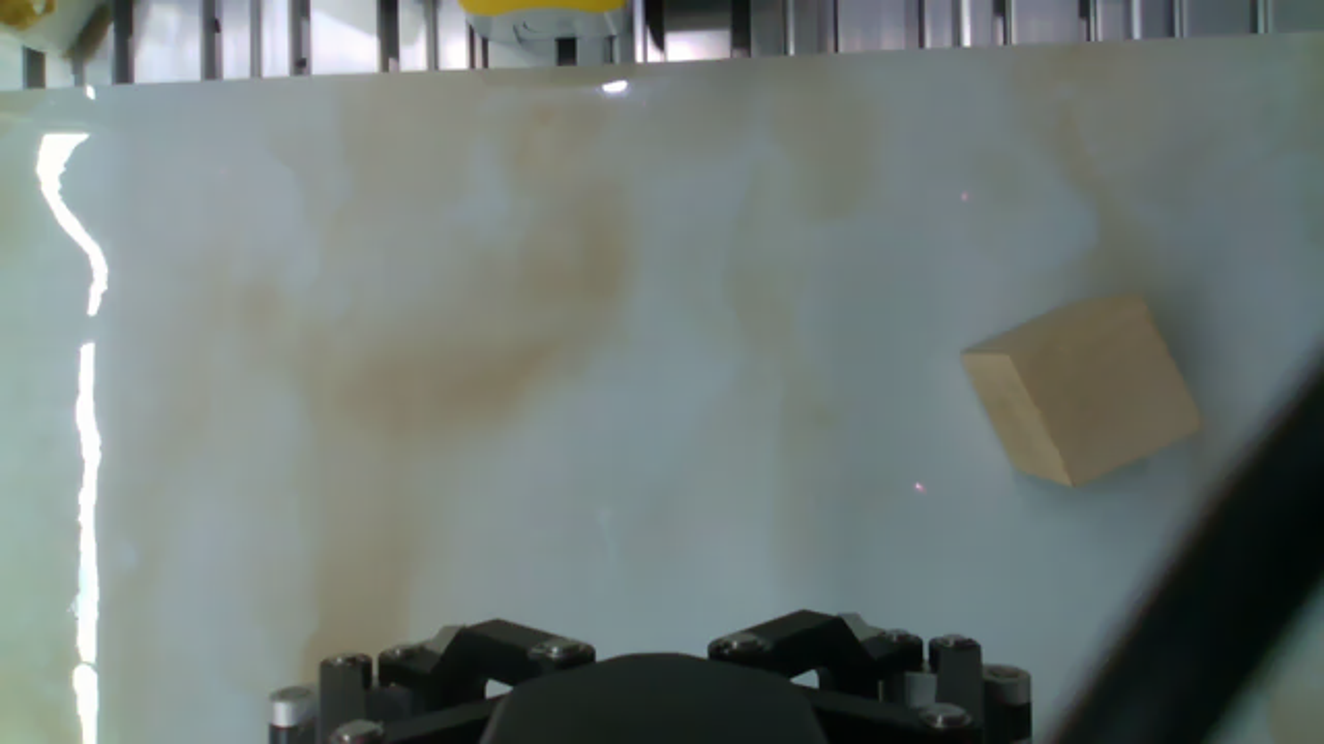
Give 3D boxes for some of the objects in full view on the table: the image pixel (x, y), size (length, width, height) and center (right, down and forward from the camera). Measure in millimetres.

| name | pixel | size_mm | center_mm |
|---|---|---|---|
| wooden block | [1074, 393] | [63, 63, 61] | [170, 6, 395] |

